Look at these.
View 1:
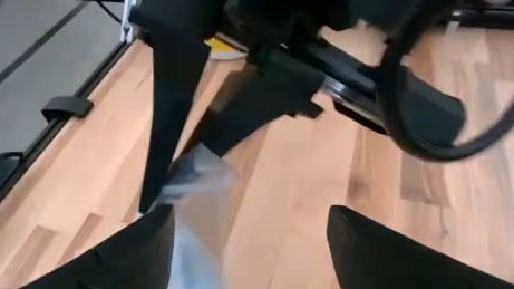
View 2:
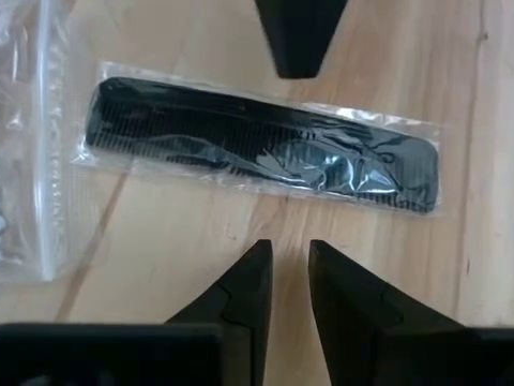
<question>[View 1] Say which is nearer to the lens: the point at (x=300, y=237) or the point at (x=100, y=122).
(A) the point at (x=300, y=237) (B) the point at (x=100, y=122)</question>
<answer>(A) the point at (x=300, y=237)</answer>
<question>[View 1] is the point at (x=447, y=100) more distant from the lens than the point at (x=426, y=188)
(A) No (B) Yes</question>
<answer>(A) No</answer>
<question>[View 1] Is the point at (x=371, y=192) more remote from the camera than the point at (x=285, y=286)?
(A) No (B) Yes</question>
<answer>(B) Yes</answer>
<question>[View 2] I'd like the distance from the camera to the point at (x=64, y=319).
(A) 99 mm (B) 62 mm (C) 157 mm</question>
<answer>(A) 99 mm</answer>
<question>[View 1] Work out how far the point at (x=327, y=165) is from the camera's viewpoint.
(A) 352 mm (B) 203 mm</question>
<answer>(A) 352 mm</answer>
